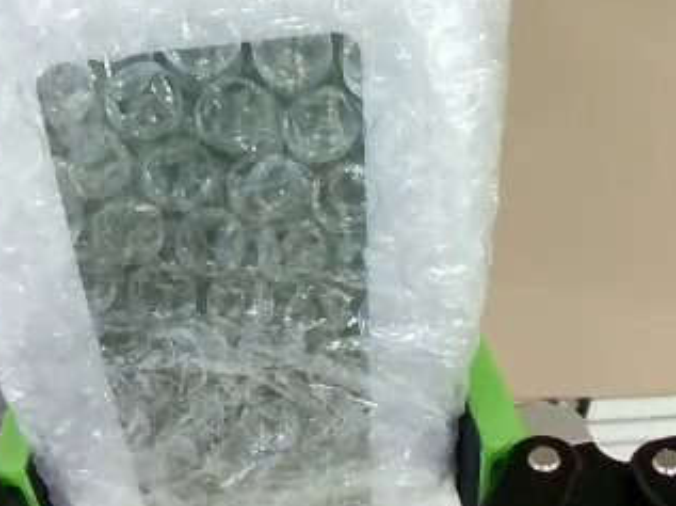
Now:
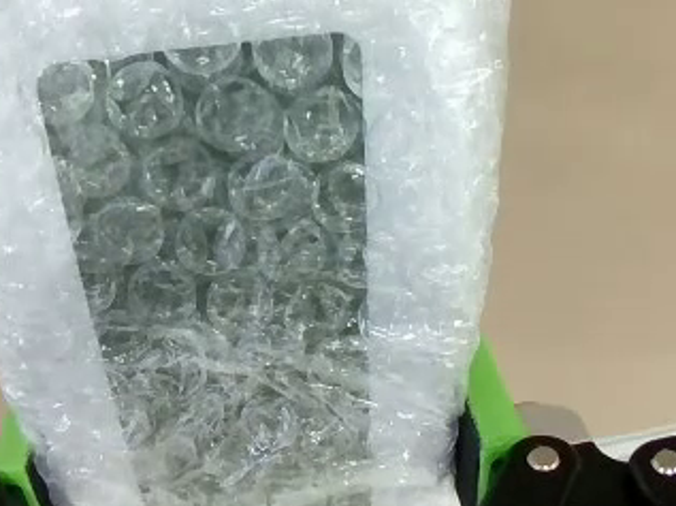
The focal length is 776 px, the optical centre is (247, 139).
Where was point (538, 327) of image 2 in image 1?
[548, 242]
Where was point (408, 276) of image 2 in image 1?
moved
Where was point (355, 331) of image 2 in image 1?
moved
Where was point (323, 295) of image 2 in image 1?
moved
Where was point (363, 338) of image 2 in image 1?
moved
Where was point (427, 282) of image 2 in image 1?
moved
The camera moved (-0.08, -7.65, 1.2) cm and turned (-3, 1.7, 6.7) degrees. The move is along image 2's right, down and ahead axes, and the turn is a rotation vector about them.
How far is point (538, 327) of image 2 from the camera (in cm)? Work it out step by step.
Same point in image 1: (548, 242)
Lens distortion: too large to triangulate
Depth ≈ 35.1 cm
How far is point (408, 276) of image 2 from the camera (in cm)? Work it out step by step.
Same point in image 1: it moved, so can't triangulate
Depth ≈ 10.2 cm
